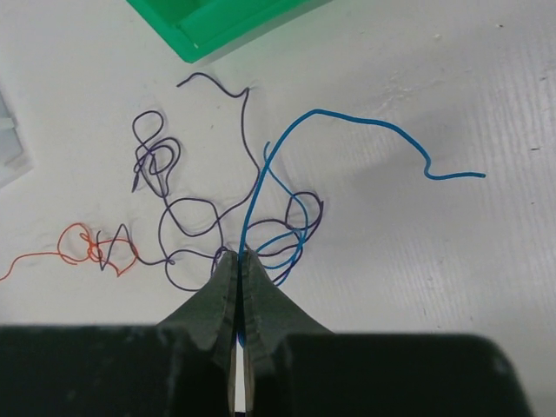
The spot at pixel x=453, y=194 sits 244 millimeters from the camera.
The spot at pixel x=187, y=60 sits 261 millimeters from the camera.
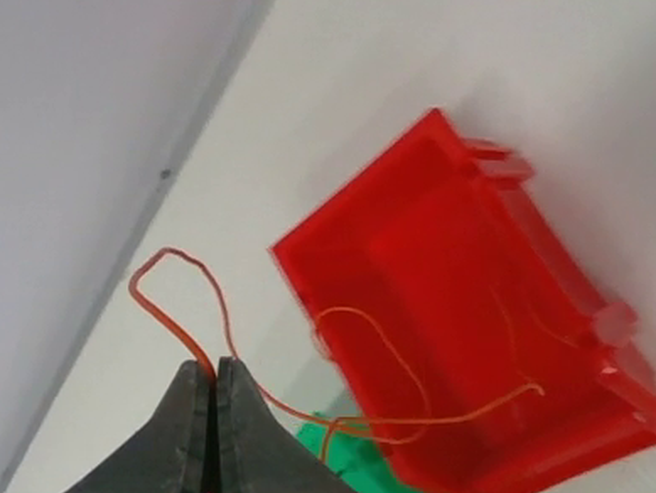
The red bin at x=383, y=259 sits 450 millimeters from the camera.
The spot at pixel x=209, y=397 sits 115 millimeters from the camera.
